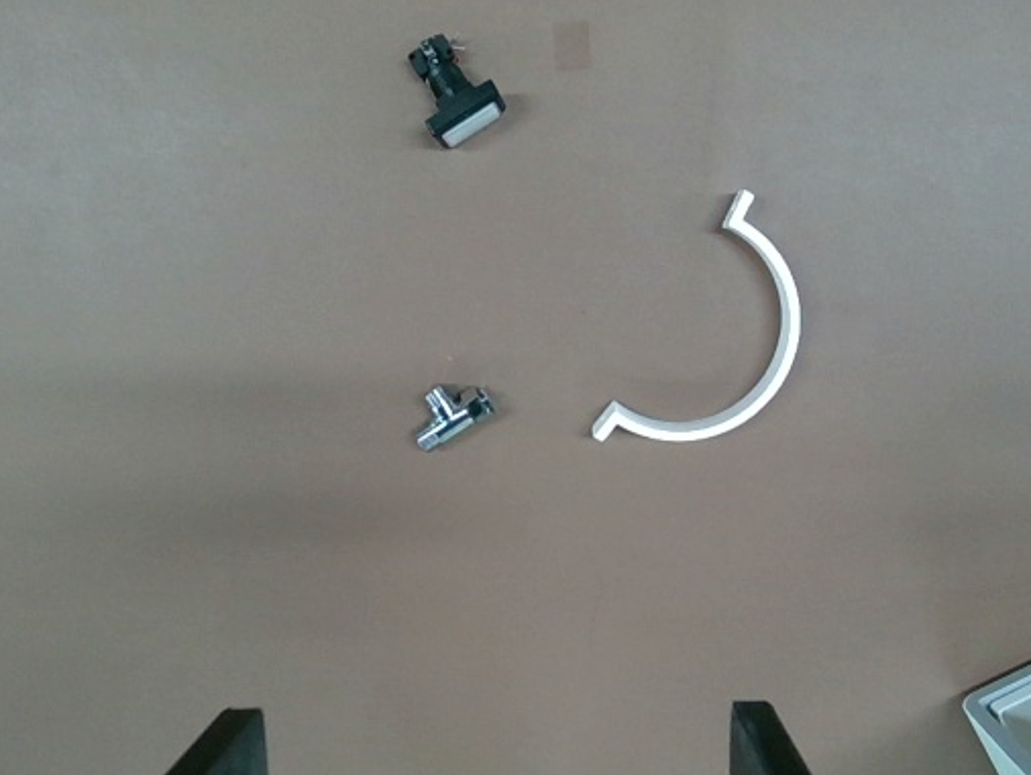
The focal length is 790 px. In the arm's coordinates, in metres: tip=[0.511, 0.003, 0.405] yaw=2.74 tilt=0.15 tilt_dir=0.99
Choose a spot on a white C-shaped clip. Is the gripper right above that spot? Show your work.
White C-shaped clip: pixel (616, 415)
Going straight down, the gripper lands at: (553, 375)
Error right in the picture ≈ 0.045 m
Error up in the picture ≈ -0.026 m
Picture right, in the arm's axes = (cos(yaw), sin(yaw)) = (cos(2.74), sin(2.74)) = (-0.920, 0.391)
Picture up, in the arm's axes = (-sin(yaw), cos(yaw)) = (-0.391, -0.920)
Move = error right × picture right + error up × picture up = 0.045 × (-0.920, 0.391) + (-0.026) × (-0.391, -0.920) = (-0.031, 0.042) m
New position = tip + move = (0.511, 0.003) + (-0.031, 0.042) = (0.480, 0.045) m
Length of the move = √((-0.031)² + 0.042²) = 0.052 m
Lined up (within 0.02 m)? 0.052 ≥ 0.02, so no
